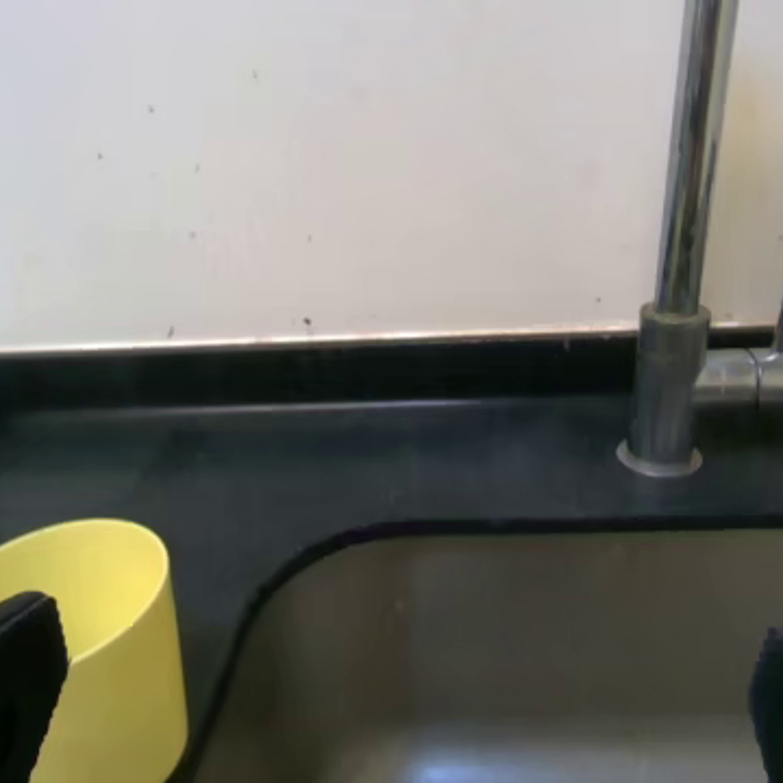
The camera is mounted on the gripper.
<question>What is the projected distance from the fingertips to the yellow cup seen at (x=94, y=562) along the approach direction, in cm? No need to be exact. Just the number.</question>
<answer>13</answer>
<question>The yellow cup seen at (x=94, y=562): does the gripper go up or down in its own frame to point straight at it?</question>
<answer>down</answer>
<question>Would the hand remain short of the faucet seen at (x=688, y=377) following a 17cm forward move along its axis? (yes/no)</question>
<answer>yes</answer>
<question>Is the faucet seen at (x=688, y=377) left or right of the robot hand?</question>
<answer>right</answer>
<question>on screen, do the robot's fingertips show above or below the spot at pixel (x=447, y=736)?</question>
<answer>above</answer>
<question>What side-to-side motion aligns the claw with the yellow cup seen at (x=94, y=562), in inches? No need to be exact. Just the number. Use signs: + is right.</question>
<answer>-5</answer>
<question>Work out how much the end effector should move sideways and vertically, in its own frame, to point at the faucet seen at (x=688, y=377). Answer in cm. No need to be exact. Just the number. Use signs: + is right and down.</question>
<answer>14, 9</answer>
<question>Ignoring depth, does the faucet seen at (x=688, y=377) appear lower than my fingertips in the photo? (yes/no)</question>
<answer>no</answer>
